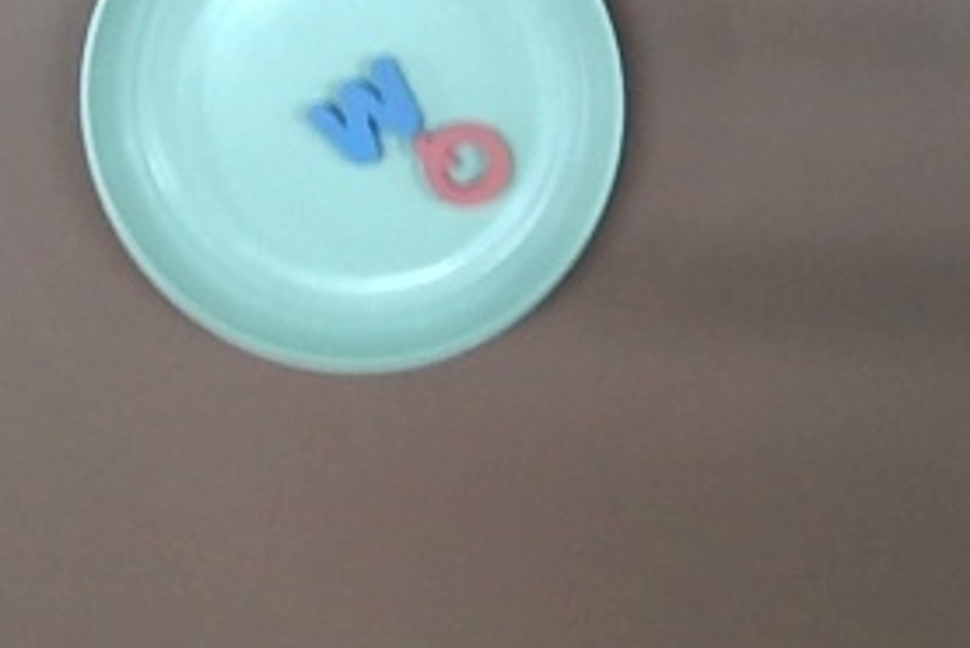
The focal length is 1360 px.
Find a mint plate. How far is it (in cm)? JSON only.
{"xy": [250, 33], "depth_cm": 51.1}
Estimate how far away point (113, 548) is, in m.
0.57
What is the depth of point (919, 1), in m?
0.51
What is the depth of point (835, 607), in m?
0.56
